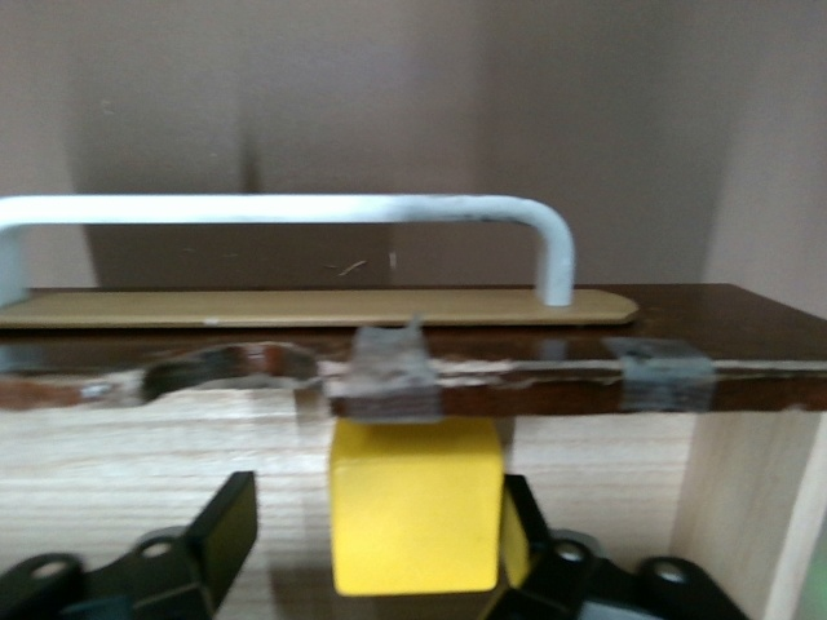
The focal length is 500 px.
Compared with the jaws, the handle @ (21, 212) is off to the left.
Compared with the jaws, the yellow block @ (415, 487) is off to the right.
